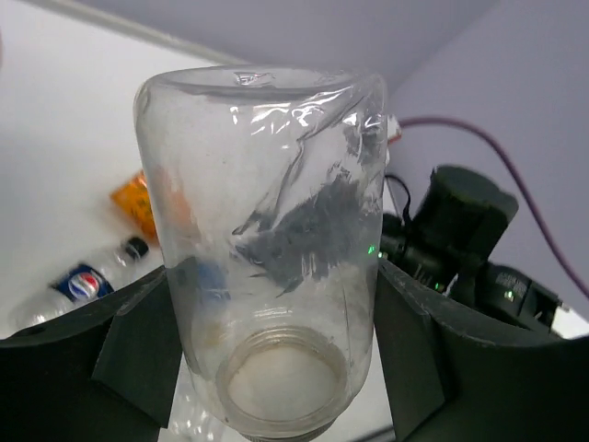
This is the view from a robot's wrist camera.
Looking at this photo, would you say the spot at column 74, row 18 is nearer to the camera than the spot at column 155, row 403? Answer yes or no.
no
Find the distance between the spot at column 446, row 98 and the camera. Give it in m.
0.811 meters
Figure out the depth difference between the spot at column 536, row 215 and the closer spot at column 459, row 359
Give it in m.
0.585 meters
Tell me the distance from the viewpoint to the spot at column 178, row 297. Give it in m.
0.126 meters
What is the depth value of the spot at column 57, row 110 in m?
0.489 meters
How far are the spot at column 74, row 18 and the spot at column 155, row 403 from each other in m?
0.669 meters
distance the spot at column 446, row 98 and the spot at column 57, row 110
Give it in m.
0.754 meters
